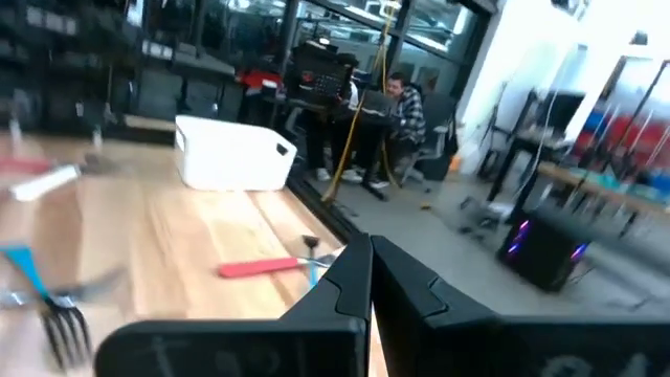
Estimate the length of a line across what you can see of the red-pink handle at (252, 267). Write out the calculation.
Physical size: about 9.8 cm
Edges: (218, 271), (300, 263)
Size in pixels = sqrt((300 - 218)^2 + (271 - 263)^2) = 82 px
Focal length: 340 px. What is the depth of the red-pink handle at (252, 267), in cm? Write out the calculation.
Depth = focal length * physical size / size in pixels = 340 * 9.8 / 82 = 40.6 cm
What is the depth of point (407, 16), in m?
4.477
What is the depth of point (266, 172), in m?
0.594
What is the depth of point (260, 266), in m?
0.395
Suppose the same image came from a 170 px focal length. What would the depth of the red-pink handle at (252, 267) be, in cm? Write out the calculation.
Depth = focal length * physical size / size in pixels = 170 * 9.8 / 82 = 20.3 cm
